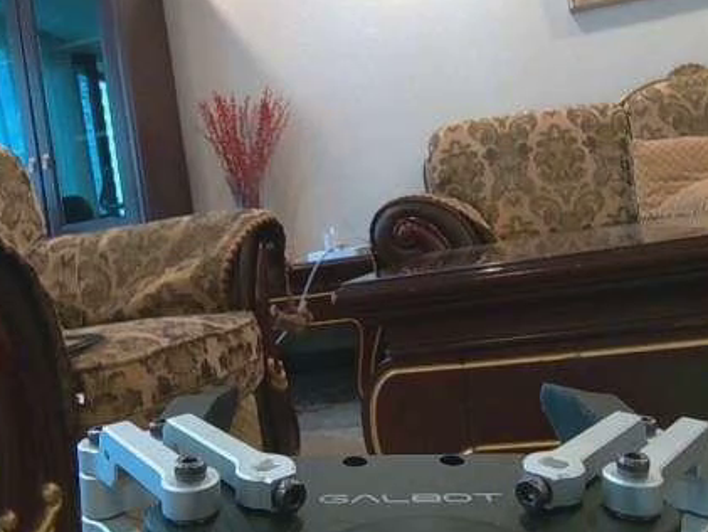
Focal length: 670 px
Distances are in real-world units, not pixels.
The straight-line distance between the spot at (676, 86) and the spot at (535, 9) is 0.68 m.
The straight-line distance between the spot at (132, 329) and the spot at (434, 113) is 2.03 m.
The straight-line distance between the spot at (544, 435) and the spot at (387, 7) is 2.55 m.
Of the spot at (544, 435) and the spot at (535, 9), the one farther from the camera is the spot at (535, 9).
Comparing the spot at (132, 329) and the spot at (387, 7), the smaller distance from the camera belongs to the spot at (132, 329).
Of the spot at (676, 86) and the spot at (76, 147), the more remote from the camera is the spot at (76, 147).
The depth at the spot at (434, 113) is 2.87 m.
